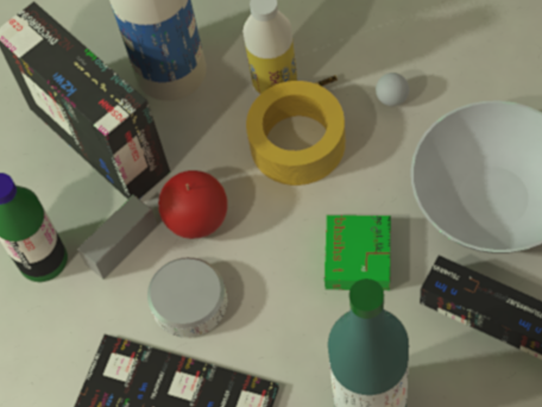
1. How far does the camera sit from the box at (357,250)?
approx. 1.35 m
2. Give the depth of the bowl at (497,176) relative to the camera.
approx. 1.40 m
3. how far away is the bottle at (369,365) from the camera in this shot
approx. 1.10 m
